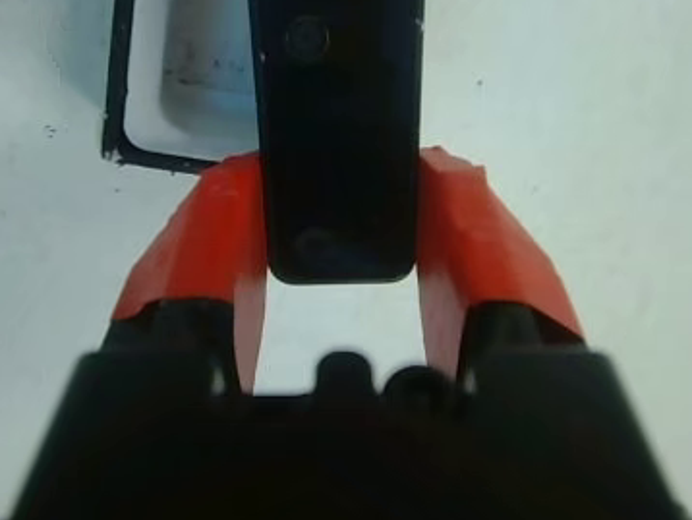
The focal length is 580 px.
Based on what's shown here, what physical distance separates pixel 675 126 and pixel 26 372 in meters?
0.205

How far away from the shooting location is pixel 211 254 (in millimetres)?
85

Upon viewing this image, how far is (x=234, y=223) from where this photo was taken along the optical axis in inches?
3.70

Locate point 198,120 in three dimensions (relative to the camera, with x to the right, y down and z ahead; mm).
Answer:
(-34, -32, 131)

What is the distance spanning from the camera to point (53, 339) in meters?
0.159

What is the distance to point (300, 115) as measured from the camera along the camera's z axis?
10.3 centimetres

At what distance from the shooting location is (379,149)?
0.350 ft

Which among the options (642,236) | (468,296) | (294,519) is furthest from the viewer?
(642,236)

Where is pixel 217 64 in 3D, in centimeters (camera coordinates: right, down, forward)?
(-2.9, -4.4, 12.8)

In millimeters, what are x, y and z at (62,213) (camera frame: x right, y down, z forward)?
(-70, -11, 140)

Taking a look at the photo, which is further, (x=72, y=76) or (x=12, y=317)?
(x=12, y=317)

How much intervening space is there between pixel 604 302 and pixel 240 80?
0.156 metres

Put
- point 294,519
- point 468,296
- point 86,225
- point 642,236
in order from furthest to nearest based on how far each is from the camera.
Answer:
point 642,236 > point 86,225 > point 468,296 > point 294,519

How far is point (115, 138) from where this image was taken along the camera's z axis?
0.370 ft

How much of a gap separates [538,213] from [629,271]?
52 millimetres

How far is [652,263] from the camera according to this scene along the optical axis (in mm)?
209

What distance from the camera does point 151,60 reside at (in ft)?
0.377

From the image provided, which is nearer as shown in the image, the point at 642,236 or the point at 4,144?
the point at 4,144

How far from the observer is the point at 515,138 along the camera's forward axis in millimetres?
163

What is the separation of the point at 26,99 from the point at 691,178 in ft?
0.646

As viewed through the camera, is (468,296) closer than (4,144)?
Yes

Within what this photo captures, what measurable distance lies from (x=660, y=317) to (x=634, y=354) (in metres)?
0.018

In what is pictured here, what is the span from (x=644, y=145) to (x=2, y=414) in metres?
0.208
